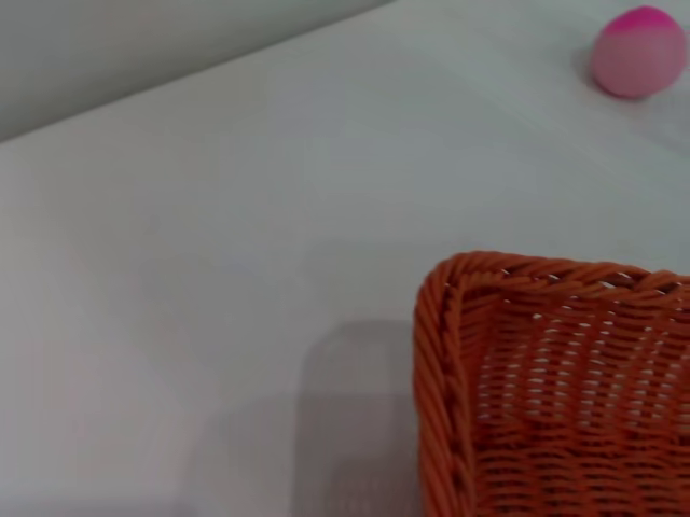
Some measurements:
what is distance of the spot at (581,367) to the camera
about 28.0 centimeters
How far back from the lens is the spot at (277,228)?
about 34.9 centimeters
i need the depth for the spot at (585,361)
about 27.8 centimeters
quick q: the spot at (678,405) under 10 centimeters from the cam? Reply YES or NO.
NO
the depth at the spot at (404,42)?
about 46.8 centimeters
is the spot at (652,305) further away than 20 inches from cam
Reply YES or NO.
NO
